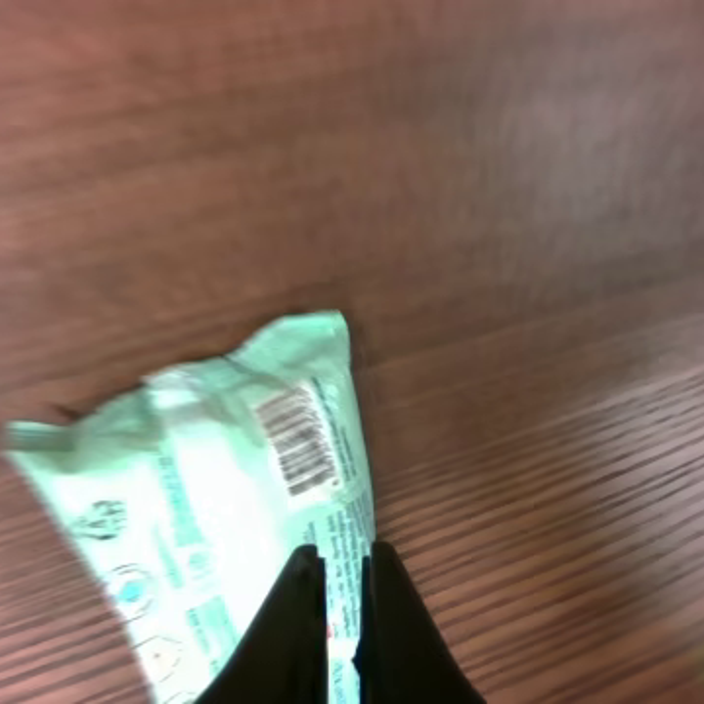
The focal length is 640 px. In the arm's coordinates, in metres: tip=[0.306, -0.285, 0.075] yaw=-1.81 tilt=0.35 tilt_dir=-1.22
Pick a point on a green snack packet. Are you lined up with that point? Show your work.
Green snack packet: pixel (204, 478)
Going straight down, the gripper lands at: (266, 425)
Offset right in the picture ~ -0.016 m
Offset up in the picture ~ -0.011 m
Picture right, in the arm's axes = (cos(yaw), sin(yaw)) = (cos(-1.81), sin(-1.81)) = (-0.237, -0.972)
Picture up, in the arm's axes = (-sin(yaw), cos(yaw)) = (0.972, -0.237)
Move = offset right * picture right + offset up * picture up = -0.016 * (-0.237, -0.972) + (-0.011) * (0.972, -0.237) = (-0.007, 0.018) m
Target = tip + move = (0.306, -0.285) + (-0.007, 0.018) = (0.299, -0.267) m
Distance to move = sqrt((-0.007)**2 + 0.018**2) = 0.019 m
Lined up (within 0.02 m)? 0.019 < 0.02, so yes
